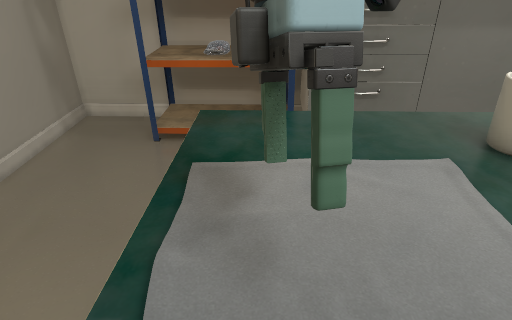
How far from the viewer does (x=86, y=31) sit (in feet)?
7.715

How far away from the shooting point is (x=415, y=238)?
12.08 inches

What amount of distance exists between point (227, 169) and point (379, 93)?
165.7 cm

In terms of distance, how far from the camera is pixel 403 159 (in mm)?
442

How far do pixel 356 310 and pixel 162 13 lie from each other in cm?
239.7

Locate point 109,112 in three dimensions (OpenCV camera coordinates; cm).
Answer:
(-112.3, -36.4, 262.1)

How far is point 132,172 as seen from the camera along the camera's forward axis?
6.195ft

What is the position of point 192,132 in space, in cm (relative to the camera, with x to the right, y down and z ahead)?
(-9.7, -4.2, 52.4)

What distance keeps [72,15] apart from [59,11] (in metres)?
0.087

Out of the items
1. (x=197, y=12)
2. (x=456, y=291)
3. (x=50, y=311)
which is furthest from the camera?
(x=197, y=12)

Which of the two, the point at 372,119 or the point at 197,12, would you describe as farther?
the point at 197,12

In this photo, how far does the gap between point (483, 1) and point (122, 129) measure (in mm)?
2236

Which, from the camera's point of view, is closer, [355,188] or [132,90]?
[355,188]

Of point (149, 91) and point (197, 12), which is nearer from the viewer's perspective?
point (149, 91)

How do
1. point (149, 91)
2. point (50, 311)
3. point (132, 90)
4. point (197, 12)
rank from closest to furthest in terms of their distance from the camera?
point (50, 311) < point (149, 91) < point (197, 12) < point (132, 90)

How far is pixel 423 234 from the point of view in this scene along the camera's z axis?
1.021 feet

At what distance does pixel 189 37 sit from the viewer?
2.335 metres

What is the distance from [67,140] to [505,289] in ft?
8.118

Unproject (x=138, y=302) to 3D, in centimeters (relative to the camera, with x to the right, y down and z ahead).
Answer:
(-8.8, 10.6, 25.5)

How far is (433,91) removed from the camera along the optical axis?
184.6 cm

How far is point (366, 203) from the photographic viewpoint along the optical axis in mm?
354

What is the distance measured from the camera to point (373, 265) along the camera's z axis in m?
0.279

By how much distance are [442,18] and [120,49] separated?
6.568 feet
